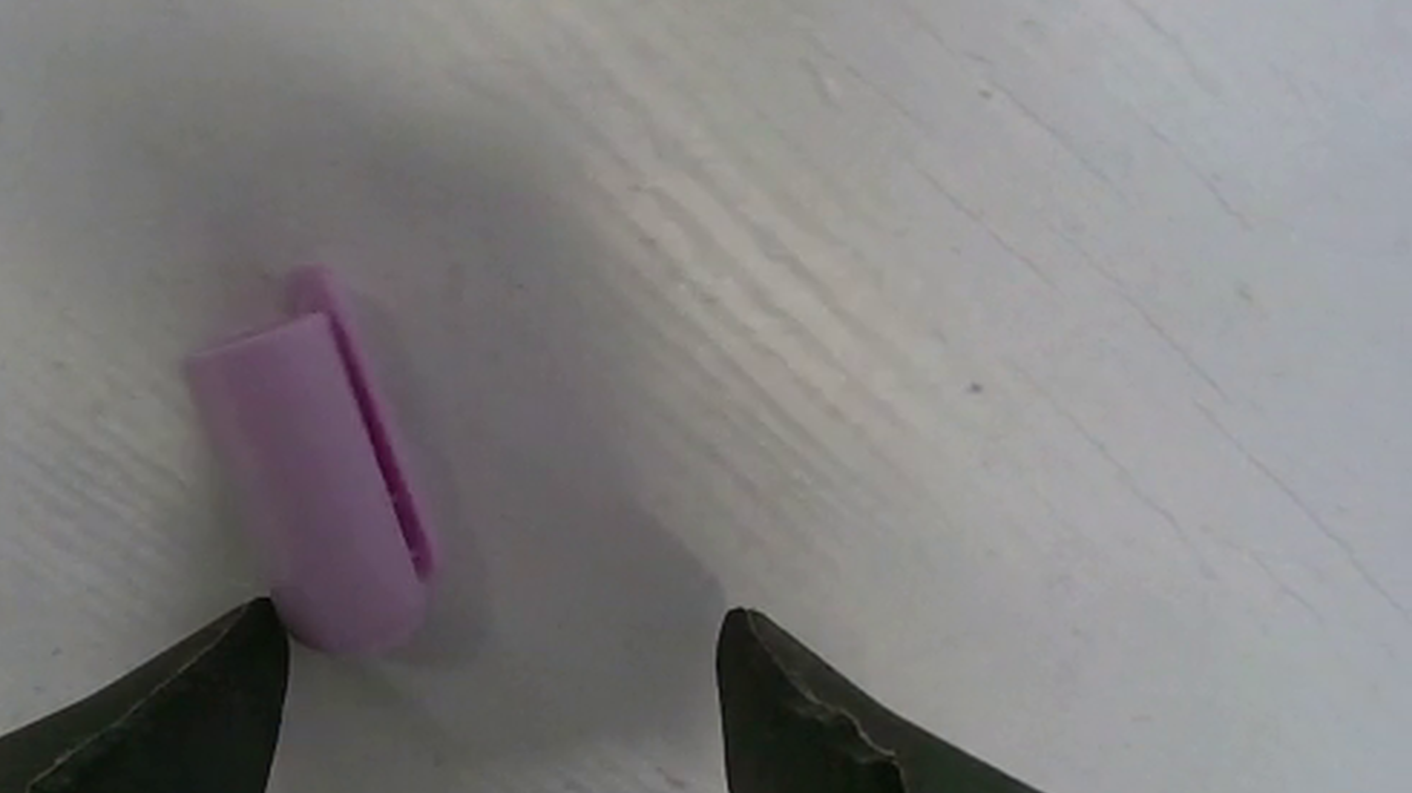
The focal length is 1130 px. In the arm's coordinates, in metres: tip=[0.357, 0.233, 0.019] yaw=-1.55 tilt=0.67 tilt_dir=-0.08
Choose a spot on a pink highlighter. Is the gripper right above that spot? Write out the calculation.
Pink highlighter: at (294, 412)
Going straight down, the gripper lands at: (498, 625)
Offset right in the picture ≈ -0.025 m
Offset up in the picture ≈ 0.031 m
Picture right, in the arm's axes = (cos(yaw), sin(yaw)) = (cos(-1.55), sin(-1.55)) = (0.021, -1.000)
Picture up, in the arm's axes = (-sin(yaw), cos(yaw)) = (1.000, 0.021)
Move = offset right × picture right + offset up × picture up = -0.025 × (0.021, -1.000) + 0.031 × (1.000, 0.021) = (0.030, 0.026) m
New position = tip + move = (0.357, 0.233) + (0.030, 0.026) = (0.387, 0.259) m
Distance to move = √(0.030² + 0.026²) = 0.040 m
Lined up (within 0.02 m)? 0.040 ≥ 0.02, so no
